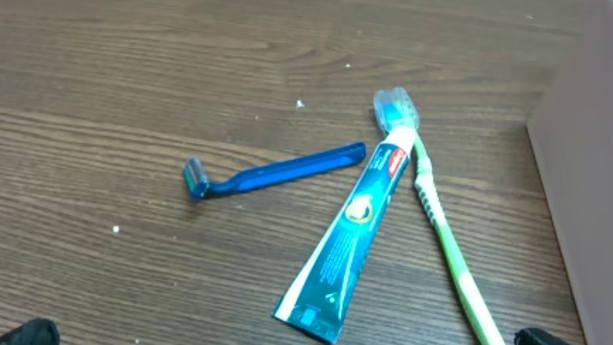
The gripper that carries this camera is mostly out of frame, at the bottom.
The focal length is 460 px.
From fingertips to the blue razor, what's the distance? (Unit: m) Roughly is fine.
Answer:
~0.19m
Tell me if the tool tip is pointed at the green toothbrush with no more than 0.047m of miss.
Answer:
no
How far does the hand need to go straight ahead to be even with the teal toothpaste tube? (Unit: m) Roughly is fine.
Answer:
~0.13m
